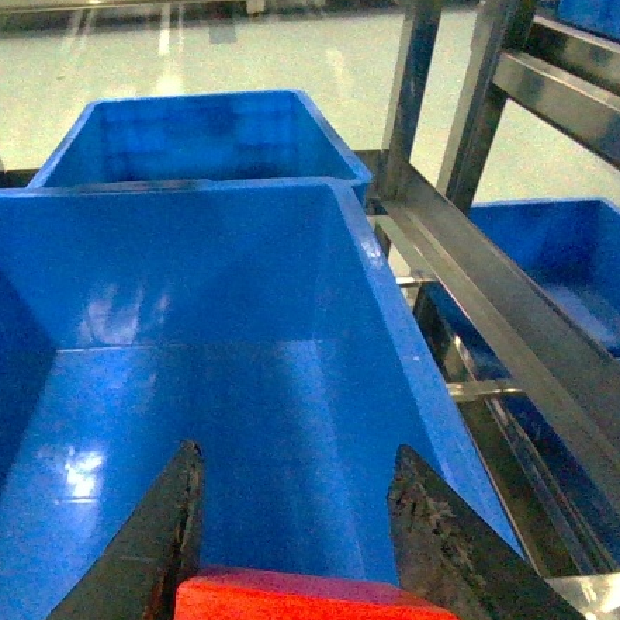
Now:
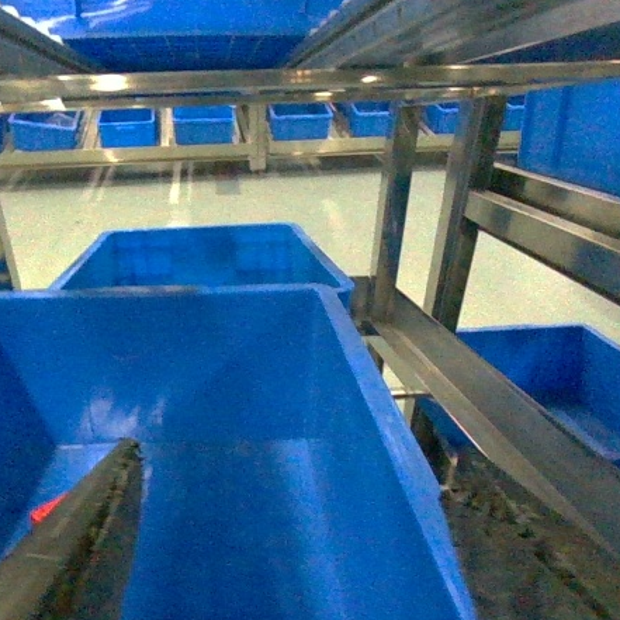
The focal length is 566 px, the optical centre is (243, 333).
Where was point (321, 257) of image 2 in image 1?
[331, 136]
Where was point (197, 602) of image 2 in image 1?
[208, 514]
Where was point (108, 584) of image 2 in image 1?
on the gripper
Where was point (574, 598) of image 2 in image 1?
on the gripper
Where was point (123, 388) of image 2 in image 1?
[122, 291]
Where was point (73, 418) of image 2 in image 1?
[71, 322]
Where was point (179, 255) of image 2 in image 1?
[174, 128]
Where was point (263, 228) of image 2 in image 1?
[266, 96]
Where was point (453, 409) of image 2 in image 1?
[465, 302]
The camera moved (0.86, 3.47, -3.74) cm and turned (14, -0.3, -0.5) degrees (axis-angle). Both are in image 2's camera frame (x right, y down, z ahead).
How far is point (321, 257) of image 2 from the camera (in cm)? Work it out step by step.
Match in image 1: (331, 136)
Lens distortion: small
Corrected for the turn = (331, 136) rotated by (-14, 0.3, 0.5) degrees = (330, 282)
Parallax in y = 282 − 257 = 25 px
Pixels from centre = 282 − 333 = -51 px
Depth = (focal length × move down − pixels from centre × move ahead) / parallax = (566 × 3.47 − (-51) × (-3.74)) / 25 = (1964.02 − 190.74) / 25 = 1773.28 / 25 = 70.9 cm
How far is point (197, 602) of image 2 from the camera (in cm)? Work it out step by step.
Match in image 1: (208, 514)
Lens distortion: small
Corrected for the turn = (208, 514) rotated by (-14, 0.3, 0.5) degrees = (205, 683)
Parallax in y = 683 − 602 = 81 px
Pixels from centre = 683 − 333 = 350 px
Depth = (focal length × move down − pixels from centre × move ahead) / parallax = (566 × 3.47 − 350 × (-3.74)) / 81 = (1964.02 − (-1309)) / 81 = 3273.02 / 81 = 40.4 cm
